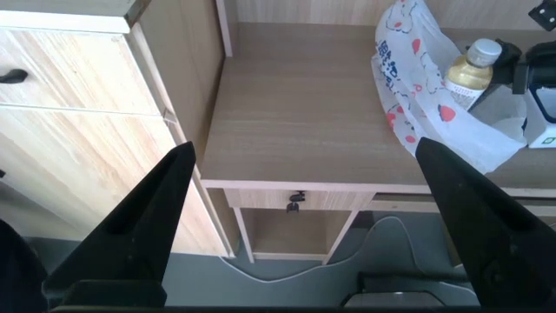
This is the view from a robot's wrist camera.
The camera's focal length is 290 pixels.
**Question:** How far do you reckon the bag at (417, 103) is from the spot at pixel (147, 143)?
**Answer:** Just about 413 millimetres.

**Question:** closer one? the bag at (417, 103) / the spot at pixel (180, 296)
**Answer:** Going with the bag at (417, 103).

**Question:** The spot at pixel (136, 98) is how far from the camera?
**Answer:** The depth is 354 millimetres.

